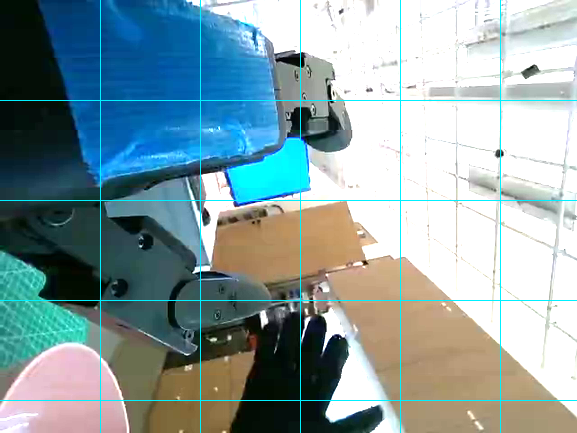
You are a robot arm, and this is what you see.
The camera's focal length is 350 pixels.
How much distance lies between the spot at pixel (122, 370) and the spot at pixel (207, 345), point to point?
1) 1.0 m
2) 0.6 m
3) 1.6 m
1
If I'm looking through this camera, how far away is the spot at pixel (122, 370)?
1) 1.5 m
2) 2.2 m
2
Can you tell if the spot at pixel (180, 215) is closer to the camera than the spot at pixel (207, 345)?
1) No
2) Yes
2
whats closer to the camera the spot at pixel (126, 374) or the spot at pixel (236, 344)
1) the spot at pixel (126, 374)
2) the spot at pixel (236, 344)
1
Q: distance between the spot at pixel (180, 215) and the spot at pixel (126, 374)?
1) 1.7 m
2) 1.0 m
1
